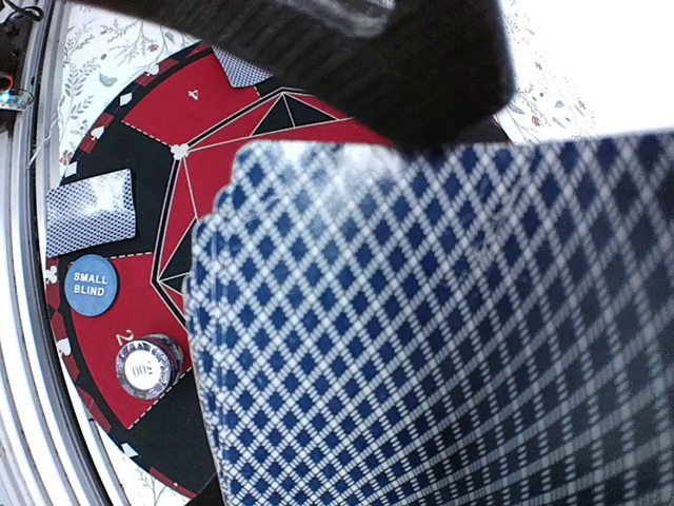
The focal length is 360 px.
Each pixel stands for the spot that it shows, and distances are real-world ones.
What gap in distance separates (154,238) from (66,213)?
8.7 cm

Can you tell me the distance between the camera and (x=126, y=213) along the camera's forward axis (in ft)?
0.828

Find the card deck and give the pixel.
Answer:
(442,337)

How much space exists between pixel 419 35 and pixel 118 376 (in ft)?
0.819

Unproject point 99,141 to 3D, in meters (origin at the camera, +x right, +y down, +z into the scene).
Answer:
(-0.213, -0.097, 0.261)

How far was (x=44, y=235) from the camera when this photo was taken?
0.774 feet

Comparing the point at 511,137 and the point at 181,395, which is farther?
the point at 511,137

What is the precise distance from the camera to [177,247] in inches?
10.15

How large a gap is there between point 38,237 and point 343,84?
1.075ft

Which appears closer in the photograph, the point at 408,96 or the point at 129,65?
the point at 408,96

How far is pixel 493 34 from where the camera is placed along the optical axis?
0.029 m

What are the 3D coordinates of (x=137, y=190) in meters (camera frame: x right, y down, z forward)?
(-0.165, -0.050, 0.260)

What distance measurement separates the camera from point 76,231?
0.779 ft

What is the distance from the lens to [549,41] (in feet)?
1.522

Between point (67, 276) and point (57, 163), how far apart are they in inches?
4.37

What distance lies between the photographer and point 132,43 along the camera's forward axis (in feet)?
0.967

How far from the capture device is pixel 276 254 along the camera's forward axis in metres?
0.041

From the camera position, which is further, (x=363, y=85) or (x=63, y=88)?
(x=63, y=88)
